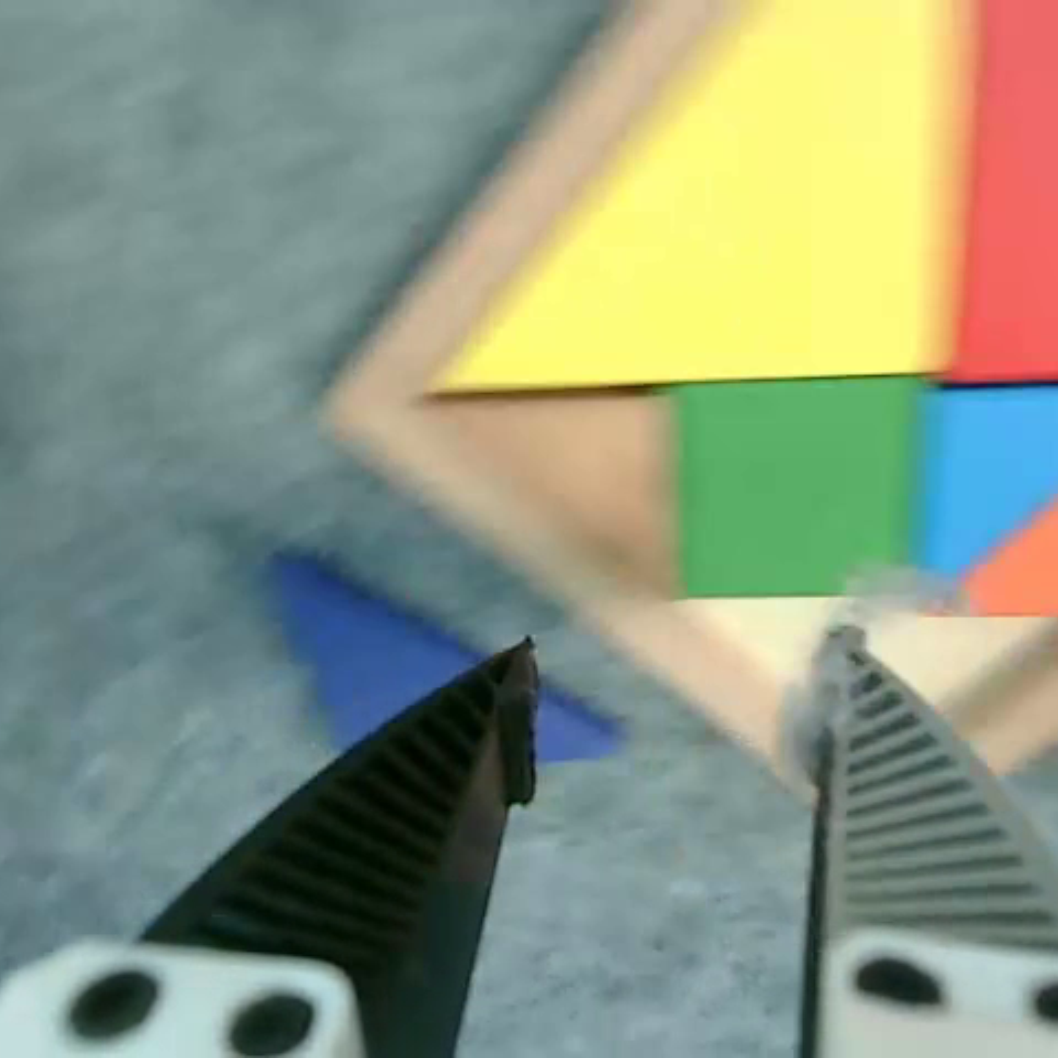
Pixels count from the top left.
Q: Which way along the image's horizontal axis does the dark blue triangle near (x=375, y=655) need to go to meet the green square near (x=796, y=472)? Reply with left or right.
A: right
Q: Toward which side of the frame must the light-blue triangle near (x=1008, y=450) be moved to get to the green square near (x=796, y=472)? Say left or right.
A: left
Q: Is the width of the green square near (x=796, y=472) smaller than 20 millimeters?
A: no
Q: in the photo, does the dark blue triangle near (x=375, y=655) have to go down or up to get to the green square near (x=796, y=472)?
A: up
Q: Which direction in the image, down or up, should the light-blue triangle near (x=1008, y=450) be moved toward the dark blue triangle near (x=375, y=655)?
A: down
